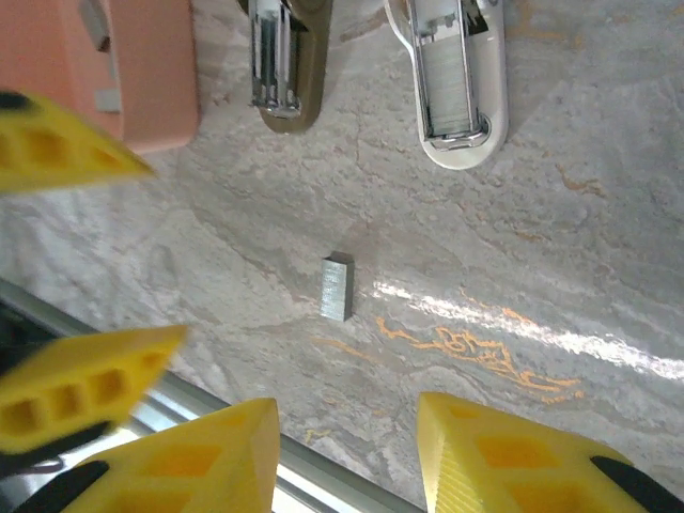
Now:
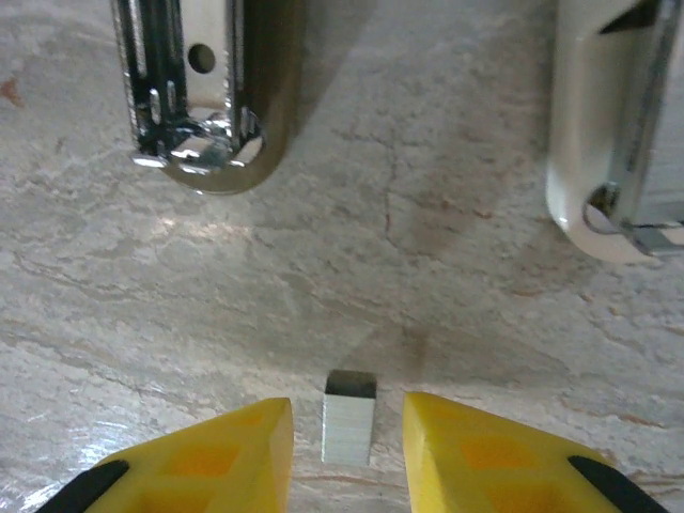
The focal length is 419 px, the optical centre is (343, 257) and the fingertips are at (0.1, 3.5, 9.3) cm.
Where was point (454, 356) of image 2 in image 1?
[394, 246]
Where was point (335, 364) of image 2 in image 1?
[333, 247]
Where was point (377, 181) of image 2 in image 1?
[353, 133]
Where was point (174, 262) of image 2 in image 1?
[269, 178]
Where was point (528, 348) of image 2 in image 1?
[434, 243]
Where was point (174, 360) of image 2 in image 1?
[262, 238]
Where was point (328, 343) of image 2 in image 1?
[330, 231]
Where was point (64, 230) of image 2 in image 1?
[232, 160]
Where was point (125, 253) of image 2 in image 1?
[252, 173]
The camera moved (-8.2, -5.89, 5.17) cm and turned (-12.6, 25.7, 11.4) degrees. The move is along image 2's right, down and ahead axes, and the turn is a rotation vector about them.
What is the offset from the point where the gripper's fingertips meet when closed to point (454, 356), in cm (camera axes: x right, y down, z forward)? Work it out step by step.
Match in image 1: (394, 246)
Lens distortion: small
With the camera's turn undone = (394, 246) rotated by (12.6, -25.7, -11.4) degrees = (186, 157)
Shift in x = 186 - 454 = -268 px
Pixels from centre = 186 - 343 = -157 px
Depth = (focal length * move right - pixels from centre * move ahead) / shift = (419 * (-8.2) - (-157) * 5.17) / (-268) = (-3435.8 - (-811.69)) / (-268) = -2624.11 / (-268) = 9.8 cm
Right of the camera = (x - centre x) * depth / focal length = (454 - 343) * 9.8 / 419 = 2.6 cm
Down from the camera = (y - centre y) * depth / focal length = (356 - 257) * 9.8 / 419 = 2.3 cm
From the fingertips = (right, down, depth) - fingertips = (2.6, 2.3, 9.8) - (0.1, 3.5, 9.3) = (2.5, -1.2, 0.5) cm
Would closing now pinch that exact spot? maybe
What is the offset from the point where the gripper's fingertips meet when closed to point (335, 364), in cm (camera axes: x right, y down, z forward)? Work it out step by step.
Match in image 1: (333, 247)
Lens distortion: small
With the camera's turn undone = (333, 247) rotated by (12.6, -25.7, -11.4) degrees = (113, 168)
Shift in x = 113 - 335 = -222 px
Pixels from centre = 113 - 343 = -230 px
Depth = (focal length * move right - pixels from centre * move ahead) / shift = (419 * (-8.2) - (-230) * 5.17) / (-222) = (-3435.8 - (-1189.1)) / (-222) = -2246.7 / (-222) = 10.1 cm
Right of the camera = (x - centre x) * depth / focal length = (335 - 343) * 10.1 / 419 = -0.2 cm
Down from the camera = (y - centre y) * depth / focal length = (364 - 257) * 10.1 / 419 = 2.6 cm
From the fingertips = (right, down, depth) - fingertips = (-0.2, 2.6, 10.1) - (0.1, 3.5, 9.3) = (-0.3, -0.9, 0.8) cm
Would closing now pinch that exact spot? maybe
